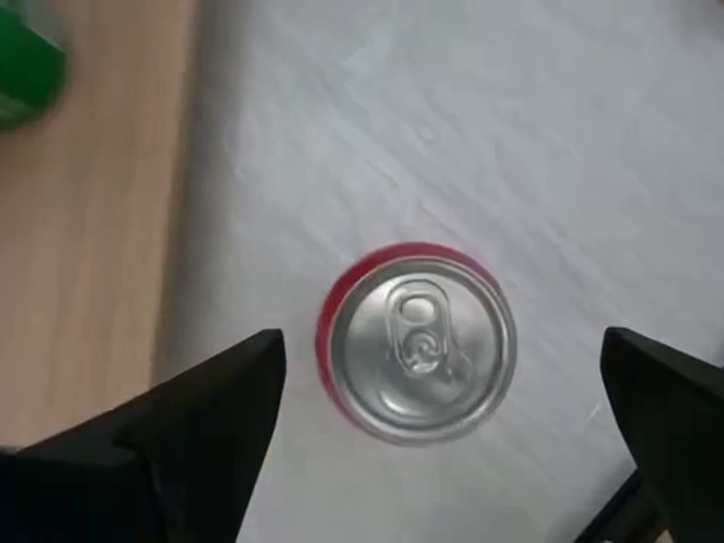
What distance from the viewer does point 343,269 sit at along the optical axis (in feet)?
0.889

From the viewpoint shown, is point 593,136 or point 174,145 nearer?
point 174,145

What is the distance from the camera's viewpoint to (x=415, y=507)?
26.4cm

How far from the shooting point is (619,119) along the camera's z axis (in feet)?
0.885

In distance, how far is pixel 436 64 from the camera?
0.275 m

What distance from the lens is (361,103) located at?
10.83 inches

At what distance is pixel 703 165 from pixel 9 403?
0.375m

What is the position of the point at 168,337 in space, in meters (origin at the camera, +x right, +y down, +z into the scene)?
(-0.104, 0.036, 0.273)

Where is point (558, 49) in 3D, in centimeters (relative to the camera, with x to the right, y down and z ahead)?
(11.4, -12.8, 27.3)

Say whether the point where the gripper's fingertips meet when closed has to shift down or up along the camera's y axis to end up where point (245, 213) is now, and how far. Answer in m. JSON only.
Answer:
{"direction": "up", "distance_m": 0.051}

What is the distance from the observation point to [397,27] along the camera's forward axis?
277 mm

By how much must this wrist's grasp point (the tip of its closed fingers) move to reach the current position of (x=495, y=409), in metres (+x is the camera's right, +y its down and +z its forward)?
(0.055, 0.058, 0.158)

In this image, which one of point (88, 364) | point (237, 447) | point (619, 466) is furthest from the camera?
point (619, 466)

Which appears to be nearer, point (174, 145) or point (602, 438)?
point (174, 145)

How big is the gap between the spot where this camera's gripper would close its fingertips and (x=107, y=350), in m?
0.180

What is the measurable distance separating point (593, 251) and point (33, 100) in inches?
11.16

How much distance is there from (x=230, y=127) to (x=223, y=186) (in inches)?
1.30

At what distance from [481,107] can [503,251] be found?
0.082m

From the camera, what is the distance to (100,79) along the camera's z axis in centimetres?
23.4

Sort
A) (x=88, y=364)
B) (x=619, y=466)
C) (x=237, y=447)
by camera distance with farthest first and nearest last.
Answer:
(x=619, y=466)
(x=88, y=364)
(x=237, y=447)

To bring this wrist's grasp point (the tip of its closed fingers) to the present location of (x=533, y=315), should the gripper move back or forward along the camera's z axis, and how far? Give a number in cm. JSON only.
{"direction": "forward", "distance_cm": 15.9}

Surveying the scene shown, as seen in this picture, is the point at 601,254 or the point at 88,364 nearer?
the point at 88,364

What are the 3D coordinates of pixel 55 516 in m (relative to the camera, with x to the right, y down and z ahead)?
(-0.026, 0.021, 0.044)

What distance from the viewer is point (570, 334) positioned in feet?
0.870

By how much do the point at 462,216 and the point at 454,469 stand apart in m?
0.139

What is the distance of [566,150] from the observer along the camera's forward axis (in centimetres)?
27.0

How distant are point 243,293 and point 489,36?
0.658ft
